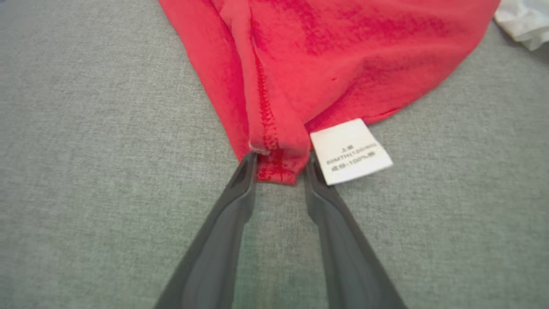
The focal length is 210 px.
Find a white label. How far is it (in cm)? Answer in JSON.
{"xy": [349, 150], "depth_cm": 9.4}
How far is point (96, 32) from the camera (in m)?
0.148
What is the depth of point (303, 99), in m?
0.108
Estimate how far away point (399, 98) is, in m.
0.113
